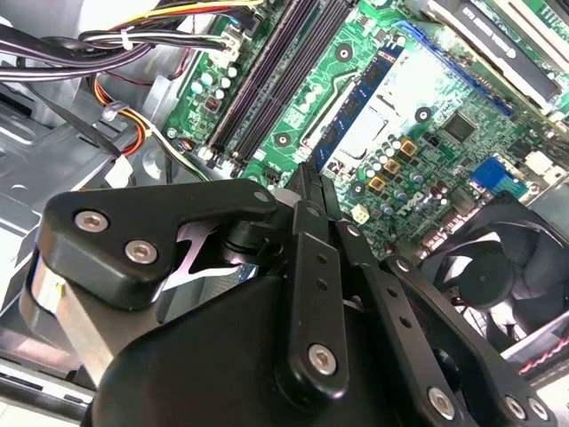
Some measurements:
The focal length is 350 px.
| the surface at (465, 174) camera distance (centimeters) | 28.5 |
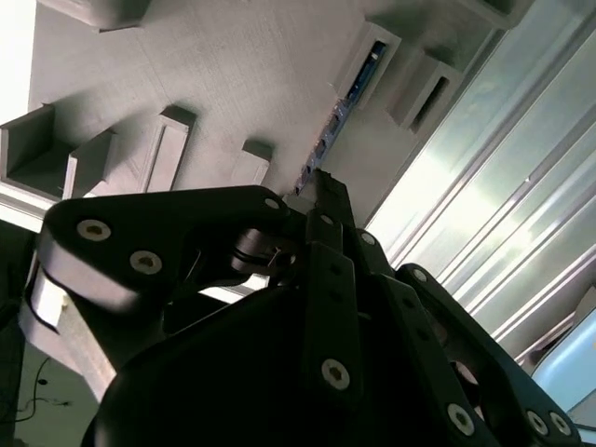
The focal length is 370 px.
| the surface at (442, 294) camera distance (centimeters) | 11.8 |
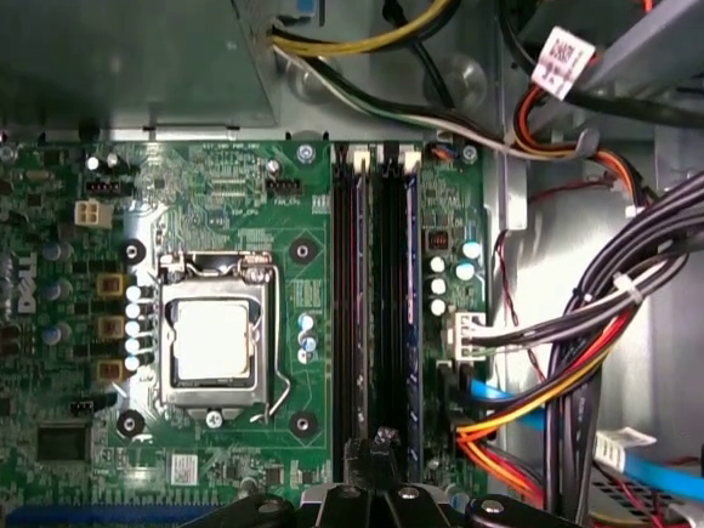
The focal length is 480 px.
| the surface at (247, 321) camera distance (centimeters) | 20.4 |
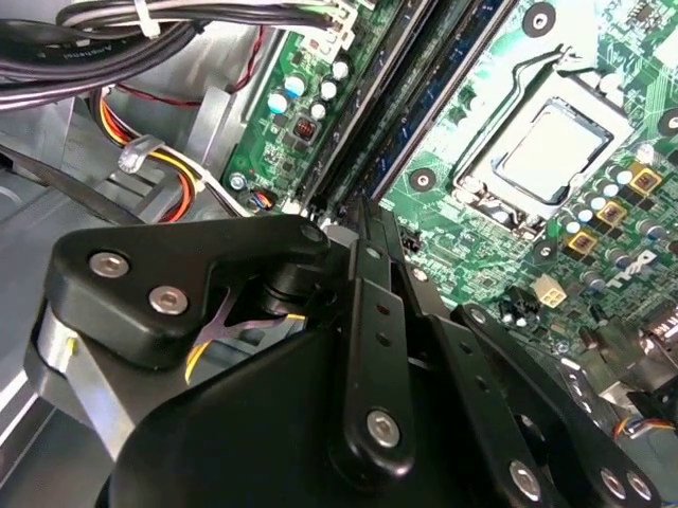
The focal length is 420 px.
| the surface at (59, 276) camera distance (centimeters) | 6.7 |
